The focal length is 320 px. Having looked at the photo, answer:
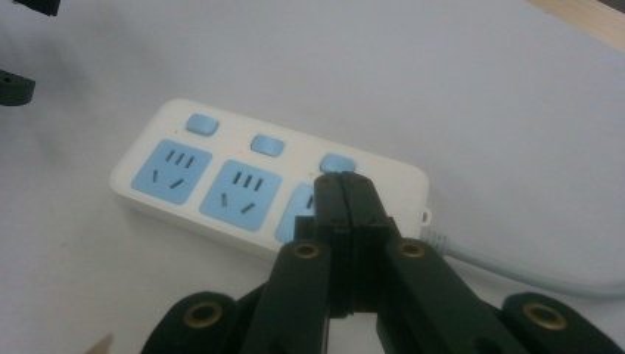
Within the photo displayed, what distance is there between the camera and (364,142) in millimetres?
222

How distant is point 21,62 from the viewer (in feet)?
0.836

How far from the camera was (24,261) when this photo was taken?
0.180m

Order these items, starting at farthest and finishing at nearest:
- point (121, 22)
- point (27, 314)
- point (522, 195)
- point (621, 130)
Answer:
point (121, 22)
point (621, 130)
point (522, 195)
point (27, 314)

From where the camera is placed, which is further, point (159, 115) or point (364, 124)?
point (364, 124)

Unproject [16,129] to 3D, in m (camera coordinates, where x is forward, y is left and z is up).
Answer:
(0.224, 0.208, 0.034)

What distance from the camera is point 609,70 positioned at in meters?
0.257

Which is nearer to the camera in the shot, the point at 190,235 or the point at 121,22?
the point at 190,235

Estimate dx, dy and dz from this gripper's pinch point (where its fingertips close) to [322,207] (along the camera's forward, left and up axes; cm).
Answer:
(-2.2, 0.6, -0.2)

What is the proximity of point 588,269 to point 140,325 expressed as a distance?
0.249 metres

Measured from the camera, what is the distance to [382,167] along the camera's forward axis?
178mm

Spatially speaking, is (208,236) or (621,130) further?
(621,130)

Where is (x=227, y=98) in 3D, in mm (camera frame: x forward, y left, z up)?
(240, 63, 59)

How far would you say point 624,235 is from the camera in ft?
0.627

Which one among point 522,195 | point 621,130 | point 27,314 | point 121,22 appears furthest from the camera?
point 121,22

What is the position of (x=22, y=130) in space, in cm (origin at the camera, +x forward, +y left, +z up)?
(22.4, 20.3, 3.2)

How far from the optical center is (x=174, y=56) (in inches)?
10.23

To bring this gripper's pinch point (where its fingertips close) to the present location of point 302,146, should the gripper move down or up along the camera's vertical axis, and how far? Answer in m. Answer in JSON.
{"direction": "up", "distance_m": 0.024}

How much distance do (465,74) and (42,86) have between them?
1.079 feet

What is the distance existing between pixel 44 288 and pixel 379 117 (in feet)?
0.749

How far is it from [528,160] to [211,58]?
247mm

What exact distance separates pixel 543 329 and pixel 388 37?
265mm

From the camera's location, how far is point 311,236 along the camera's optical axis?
87 millimetres

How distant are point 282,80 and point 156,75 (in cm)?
9.9

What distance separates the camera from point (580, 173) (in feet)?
0.694

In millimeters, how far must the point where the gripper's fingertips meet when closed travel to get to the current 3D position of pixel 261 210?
63

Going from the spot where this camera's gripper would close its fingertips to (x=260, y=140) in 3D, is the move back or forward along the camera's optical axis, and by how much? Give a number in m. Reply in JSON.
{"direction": "forward", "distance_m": 0.073}
